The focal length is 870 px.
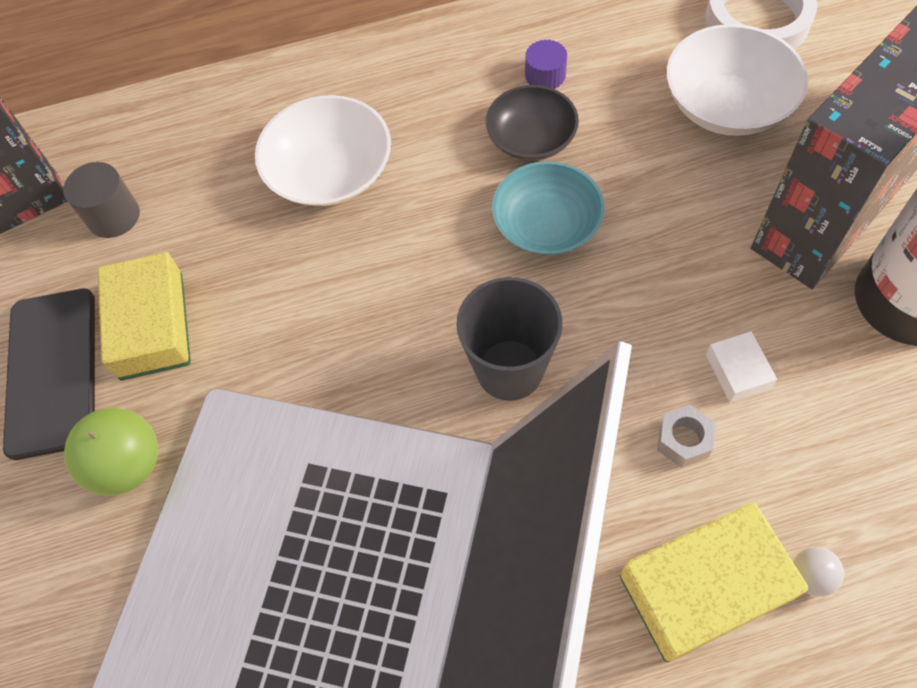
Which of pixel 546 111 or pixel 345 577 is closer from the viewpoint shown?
pixel 345 577

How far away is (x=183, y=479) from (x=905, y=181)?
0.658m

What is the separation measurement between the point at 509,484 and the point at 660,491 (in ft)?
0.459

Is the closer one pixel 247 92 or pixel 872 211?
pixel 872 211

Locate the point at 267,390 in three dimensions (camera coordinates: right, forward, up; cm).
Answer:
(-15.7, 71.7, -3.8)

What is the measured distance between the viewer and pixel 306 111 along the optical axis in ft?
2.680

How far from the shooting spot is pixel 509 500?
57.6 centimetres

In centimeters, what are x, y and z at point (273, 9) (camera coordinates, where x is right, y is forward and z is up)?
(-24.5, 115.5, 44.3)

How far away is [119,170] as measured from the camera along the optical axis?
2.720 ft

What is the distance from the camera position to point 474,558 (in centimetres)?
61.0

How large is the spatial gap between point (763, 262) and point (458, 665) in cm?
42.1

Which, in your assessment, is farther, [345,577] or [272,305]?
[272,305]

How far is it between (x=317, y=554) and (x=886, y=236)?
1.621ft

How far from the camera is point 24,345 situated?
739mm

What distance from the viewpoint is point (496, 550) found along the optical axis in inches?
22.27

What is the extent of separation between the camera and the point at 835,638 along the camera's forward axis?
60.6cm

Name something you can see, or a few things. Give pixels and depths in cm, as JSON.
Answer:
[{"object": "phone", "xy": [48, 372], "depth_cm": 72.6}, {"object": "bowl", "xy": [548, 208], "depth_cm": 77.7}]

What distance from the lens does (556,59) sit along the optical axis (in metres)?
0.825
